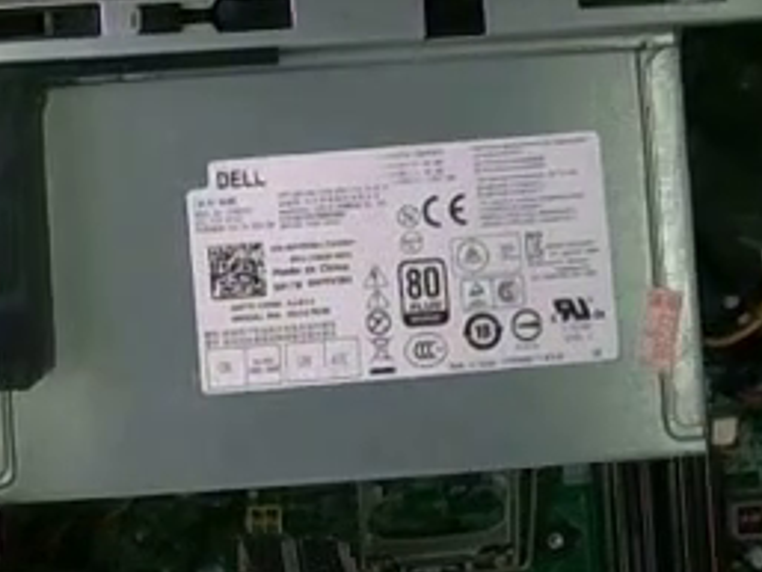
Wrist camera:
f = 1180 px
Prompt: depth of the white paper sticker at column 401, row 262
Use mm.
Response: Somewhere near 217 millimetres.

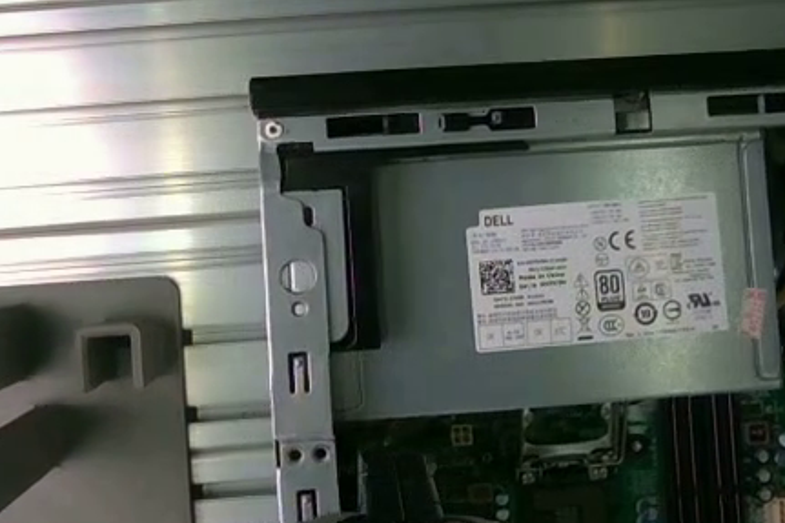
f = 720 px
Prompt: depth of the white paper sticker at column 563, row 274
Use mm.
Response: Somewhere near 217 millimetres.

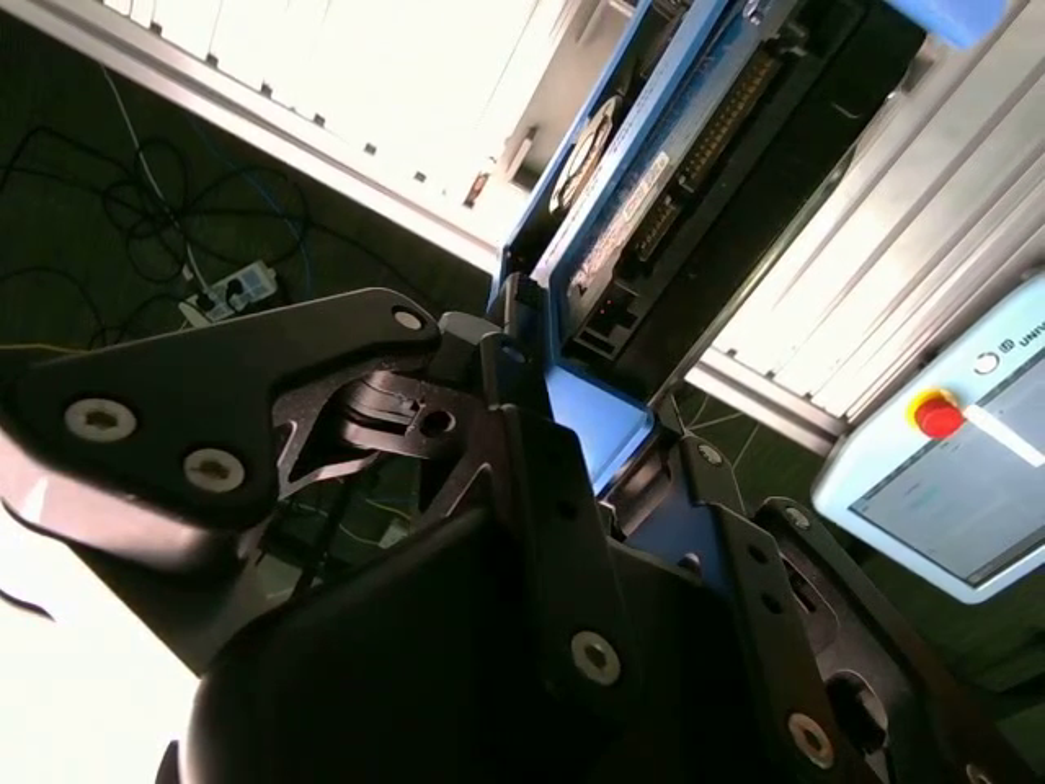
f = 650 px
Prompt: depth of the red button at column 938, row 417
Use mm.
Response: Somewhere near 478 millimetres.

